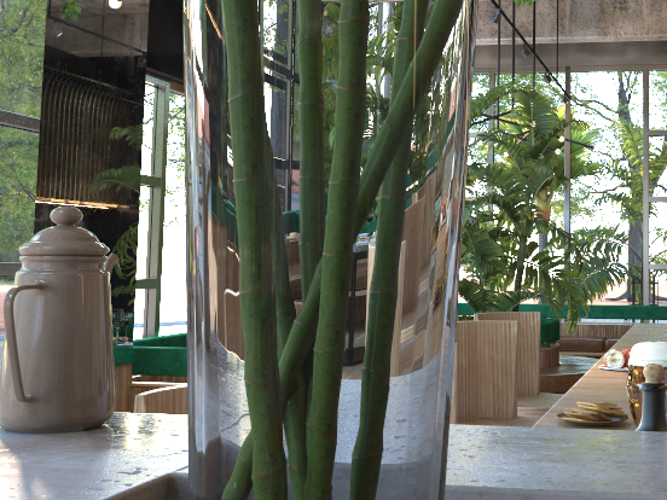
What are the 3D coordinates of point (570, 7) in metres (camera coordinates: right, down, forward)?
(2.74, -2.82, 12.11)

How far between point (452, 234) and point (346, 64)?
13 cm

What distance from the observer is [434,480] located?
2.30 feet

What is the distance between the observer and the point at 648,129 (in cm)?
1260

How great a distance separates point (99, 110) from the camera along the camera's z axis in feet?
20.6

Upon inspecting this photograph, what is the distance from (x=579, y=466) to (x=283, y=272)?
416 mm

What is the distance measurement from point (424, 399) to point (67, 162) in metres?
5.53

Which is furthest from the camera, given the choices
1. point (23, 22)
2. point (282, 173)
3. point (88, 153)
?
point (88, 153)

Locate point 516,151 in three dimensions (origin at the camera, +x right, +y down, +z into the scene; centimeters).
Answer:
(165, -88, 960)

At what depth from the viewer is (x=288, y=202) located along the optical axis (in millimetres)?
653

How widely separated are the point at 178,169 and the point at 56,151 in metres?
2.24

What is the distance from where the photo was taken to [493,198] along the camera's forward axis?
30.3 ft

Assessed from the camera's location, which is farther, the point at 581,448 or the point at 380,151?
the point at 581,448

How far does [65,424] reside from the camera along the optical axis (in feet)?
3.86

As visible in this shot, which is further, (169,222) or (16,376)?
(169,222)

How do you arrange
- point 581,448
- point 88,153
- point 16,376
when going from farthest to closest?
1. point 88,153
2. point 16,376
3. point 581,448

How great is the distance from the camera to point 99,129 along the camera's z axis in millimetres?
6273

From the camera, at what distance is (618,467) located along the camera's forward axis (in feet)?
3.06

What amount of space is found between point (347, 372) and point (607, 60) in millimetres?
12745

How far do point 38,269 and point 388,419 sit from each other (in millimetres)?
629

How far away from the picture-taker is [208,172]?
0.68 meters

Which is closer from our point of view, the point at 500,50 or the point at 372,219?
the point at 372,219

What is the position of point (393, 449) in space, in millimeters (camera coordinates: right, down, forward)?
(38, 121, 670)
